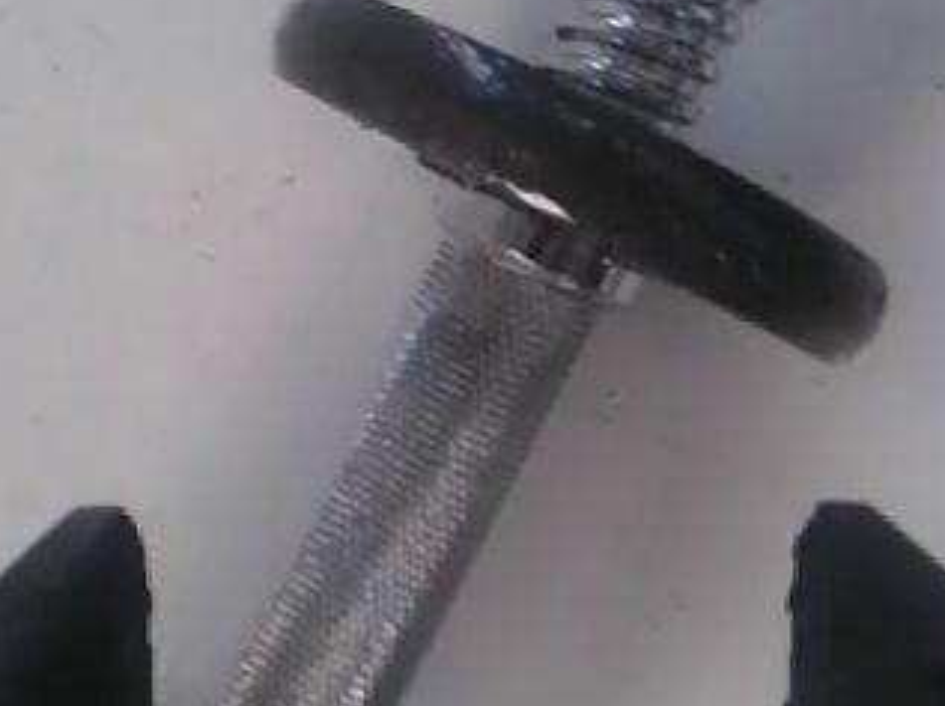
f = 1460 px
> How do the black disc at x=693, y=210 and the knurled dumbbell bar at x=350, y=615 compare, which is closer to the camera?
The black disc.
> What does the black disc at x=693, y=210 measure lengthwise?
0.082 m.
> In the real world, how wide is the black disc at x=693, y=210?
0.014 m.
